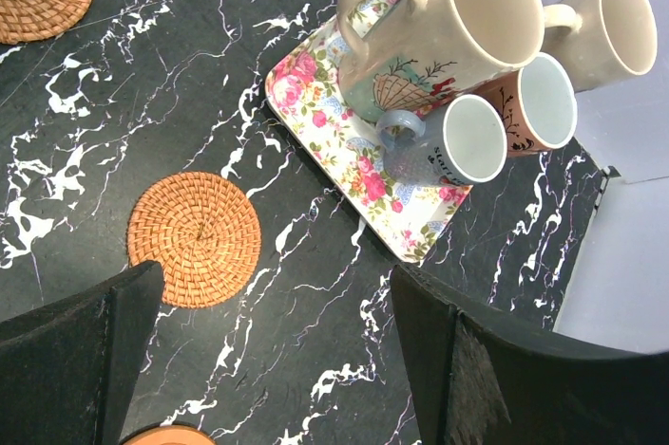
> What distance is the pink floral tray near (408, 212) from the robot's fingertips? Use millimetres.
271
